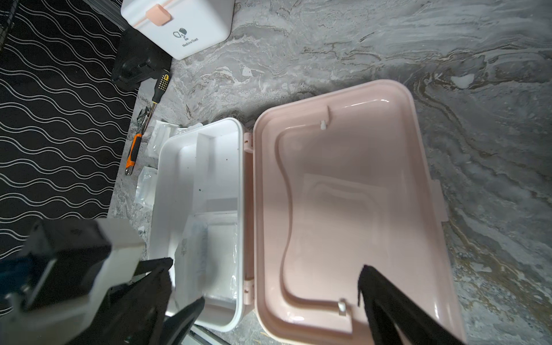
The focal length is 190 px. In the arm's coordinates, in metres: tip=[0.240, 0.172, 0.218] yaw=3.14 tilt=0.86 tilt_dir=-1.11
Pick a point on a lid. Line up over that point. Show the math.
Lid: pixel (349, 209)
Going straight down, the gripper lands at: (322, 254)
Error right in the image ~ 0.029 m
Error up in the image ~ 0.042 m
Image right, in the arm's axes = (cos(yaw), sin(yaw)) = (cos(3.14), sin(3.14)) = (-1.000, 0.002)
Image up, in the arm's axes = (-sin(yaw), cos(yaw)) = (-0.002, -1.000)
Move = error right * image right + error up * image up = 0.029 * (-1.000, 0.002) + 0.042 * (-0.002, -1.000) = (-0.029, -0.042) m
Target = tip + move = (0.240, 0.172) + (-0.029, -0.042) = (0.211, 0.130) m
Distance to move = sqrt((-0.029)**2 + (-0.042)**2) = 0.051 m
Already lined up (within 0.02 m)? 0.051 >= 0.02, so no
